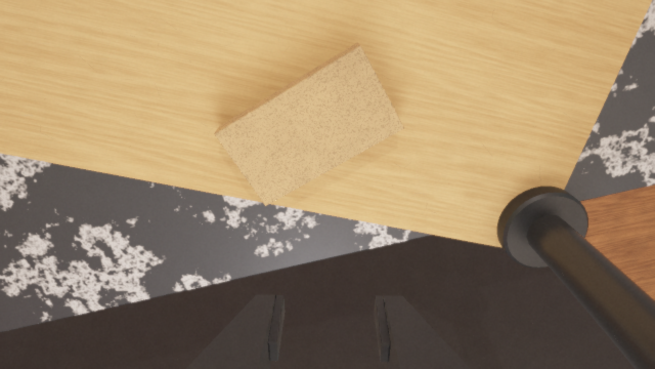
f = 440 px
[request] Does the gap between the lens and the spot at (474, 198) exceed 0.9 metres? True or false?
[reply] False.
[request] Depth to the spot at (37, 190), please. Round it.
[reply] The camera is 0.44 metres from the spot at (37, 190).
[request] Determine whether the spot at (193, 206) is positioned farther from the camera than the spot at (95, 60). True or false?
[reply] True.
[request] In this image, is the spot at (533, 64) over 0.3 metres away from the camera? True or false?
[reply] True.
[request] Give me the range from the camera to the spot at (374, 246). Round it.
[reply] About 0.48 metres from the camera.
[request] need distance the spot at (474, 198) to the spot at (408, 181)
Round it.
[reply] 0.07 metres
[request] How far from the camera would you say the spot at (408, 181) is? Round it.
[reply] Approximately 0.45 metres.
